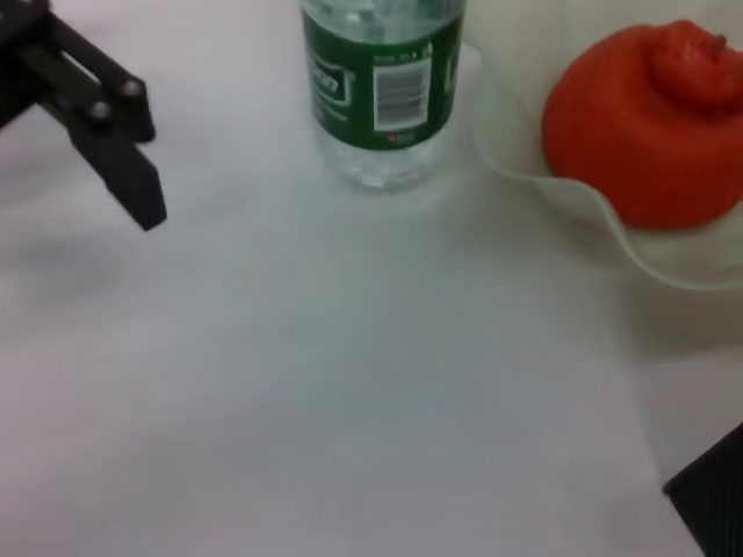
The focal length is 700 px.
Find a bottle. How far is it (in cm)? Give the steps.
Location: (383, 81)
Edge pixels: (312, 95), (453, 95)
Span in pixels = 453 - 312 = 141 px
Actual span ~ 5.4 cm
Depth = focal length * actual span / span in pixels = 700 * 5.4 / 141 = 26.8 cm
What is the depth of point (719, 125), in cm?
25.9
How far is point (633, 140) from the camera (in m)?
0.260
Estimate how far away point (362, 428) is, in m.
0.249
